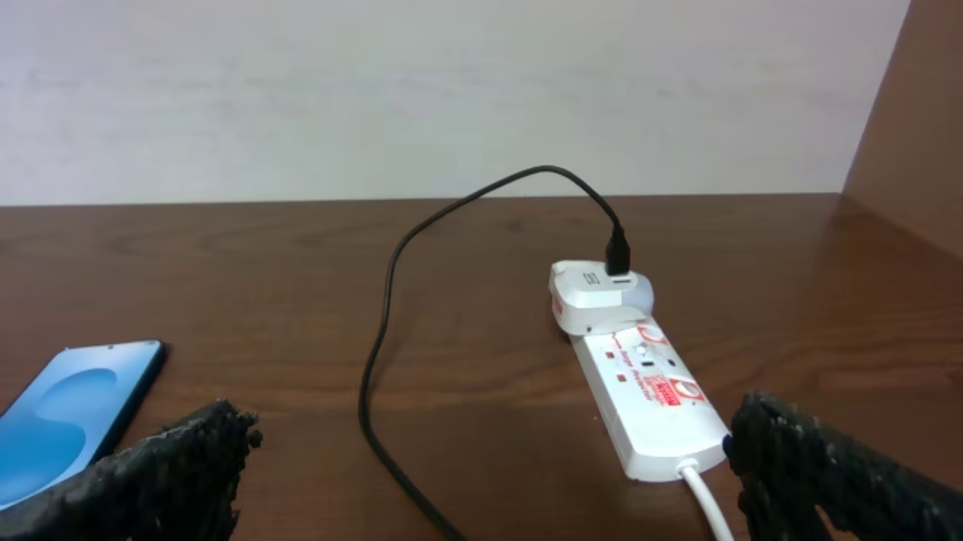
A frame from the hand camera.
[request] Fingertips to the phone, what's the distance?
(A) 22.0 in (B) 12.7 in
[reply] B
